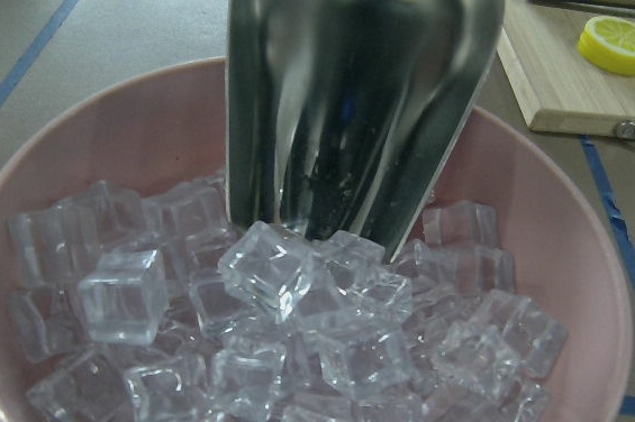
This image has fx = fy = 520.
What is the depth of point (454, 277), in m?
0.217
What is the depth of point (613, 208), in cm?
33.3
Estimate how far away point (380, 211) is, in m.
0.222
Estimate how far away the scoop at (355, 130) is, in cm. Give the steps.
Actual size ≈ 9.5 cm
Opposite edges: (226, 130), (462, 130)
Size in pixels = 462 - 226 = 236 px
Distance from the camera = focal length · actual size / size in pixels = 520 · 9.5 / 236 = 20.9 cm
